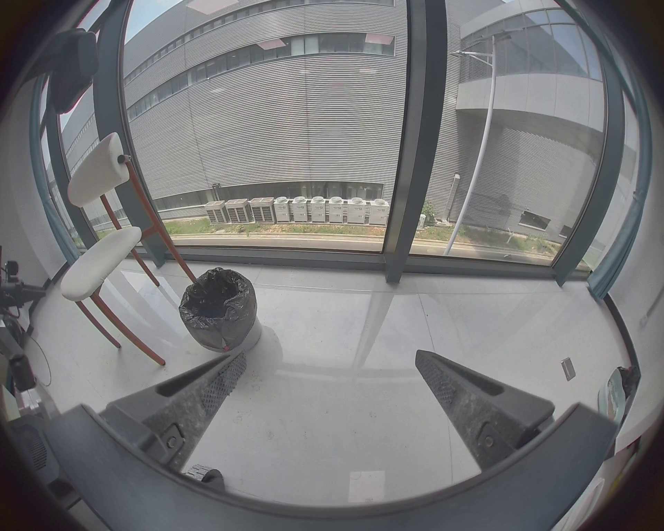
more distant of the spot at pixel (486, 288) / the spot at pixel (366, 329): the spot at pixel (486, 288)
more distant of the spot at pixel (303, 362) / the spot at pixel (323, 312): the spot at pixel (323, 312)
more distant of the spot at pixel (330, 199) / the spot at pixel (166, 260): the spot at pixel (166, 260)
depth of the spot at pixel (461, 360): 19.7in
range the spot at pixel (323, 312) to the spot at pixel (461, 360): 21.4in
